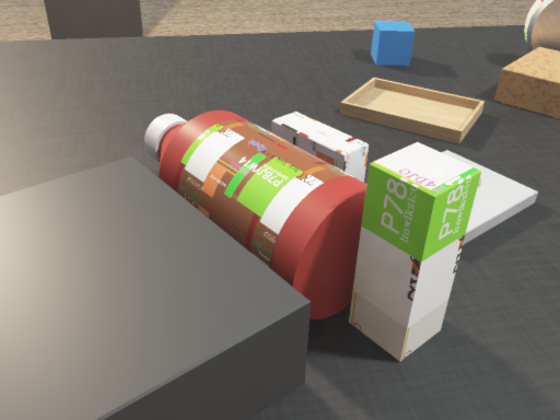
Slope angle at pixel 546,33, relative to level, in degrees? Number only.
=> 90
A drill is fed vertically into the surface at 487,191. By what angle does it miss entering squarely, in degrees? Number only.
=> 1
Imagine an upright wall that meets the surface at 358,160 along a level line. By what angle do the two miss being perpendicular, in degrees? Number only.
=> 90
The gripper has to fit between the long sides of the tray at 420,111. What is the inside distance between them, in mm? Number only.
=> 65
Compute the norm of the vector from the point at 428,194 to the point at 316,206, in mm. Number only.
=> 49
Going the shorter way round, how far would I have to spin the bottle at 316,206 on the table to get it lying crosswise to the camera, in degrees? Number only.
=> 49
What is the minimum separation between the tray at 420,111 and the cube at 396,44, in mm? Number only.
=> 68
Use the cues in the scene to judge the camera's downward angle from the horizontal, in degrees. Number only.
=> 33
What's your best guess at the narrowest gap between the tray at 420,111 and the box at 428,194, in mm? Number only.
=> 189
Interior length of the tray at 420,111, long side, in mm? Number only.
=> 94
